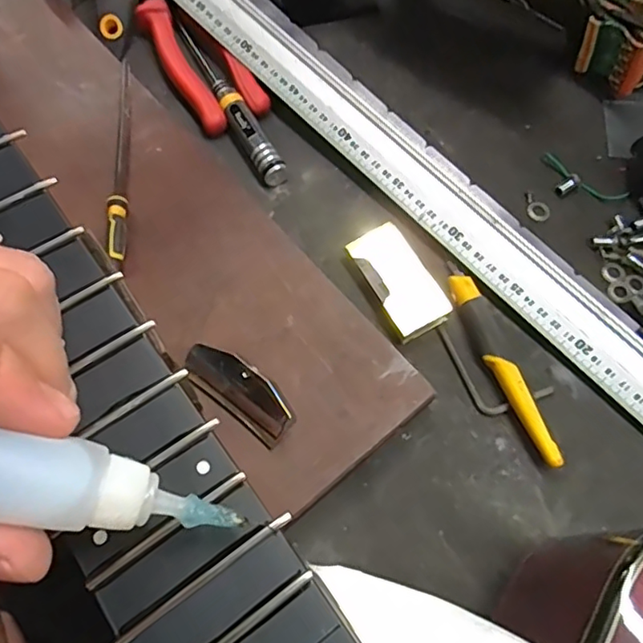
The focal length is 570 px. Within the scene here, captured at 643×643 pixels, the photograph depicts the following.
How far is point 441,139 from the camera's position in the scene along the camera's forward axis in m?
0.41

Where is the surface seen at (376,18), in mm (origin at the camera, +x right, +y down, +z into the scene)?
(43, -238, 447)

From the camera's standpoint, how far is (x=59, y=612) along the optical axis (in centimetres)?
27.3

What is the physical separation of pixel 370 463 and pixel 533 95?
30.2 cm

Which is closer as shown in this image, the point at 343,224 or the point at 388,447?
the point at 388,447

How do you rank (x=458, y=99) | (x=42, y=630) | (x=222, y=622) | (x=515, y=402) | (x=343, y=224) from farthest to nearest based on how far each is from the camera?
(x=458, y=99) → (x=343, y=224) → (x=515, y=402) → (x=42, y=630) → (x=222, y=622)

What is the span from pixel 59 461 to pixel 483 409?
0.796 feet

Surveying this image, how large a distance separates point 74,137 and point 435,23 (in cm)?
28.8

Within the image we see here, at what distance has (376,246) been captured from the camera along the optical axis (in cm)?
34.8

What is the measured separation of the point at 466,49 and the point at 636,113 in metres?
0.13

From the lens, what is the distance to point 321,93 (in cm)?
38.5

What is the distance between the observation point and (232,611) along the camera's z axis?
0.535ft

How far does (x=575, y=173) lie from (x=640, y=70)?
0.09m

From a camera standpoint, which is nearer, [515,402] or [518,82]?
[515,402]

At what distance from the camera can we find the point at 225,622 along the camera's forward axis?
162 millimetres

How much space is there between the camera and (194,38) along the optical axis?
0.42 meters

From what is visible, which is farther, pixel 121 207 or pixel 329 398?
pixel 121 207

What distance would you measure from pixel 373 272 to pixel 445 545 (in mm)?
157

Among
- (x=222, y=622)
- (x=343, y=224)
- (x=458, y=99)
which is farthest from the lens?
(x=458, y=99)

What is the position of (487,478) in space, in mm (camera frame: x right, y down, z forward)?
(90, 85, 310)

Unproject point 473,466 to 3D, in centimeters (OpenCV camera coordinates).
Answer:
(8.3, 7.9, 31.2)

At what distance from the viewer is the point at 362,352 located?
1.018 feet

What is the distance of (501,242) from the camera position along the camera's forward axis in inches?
13.68
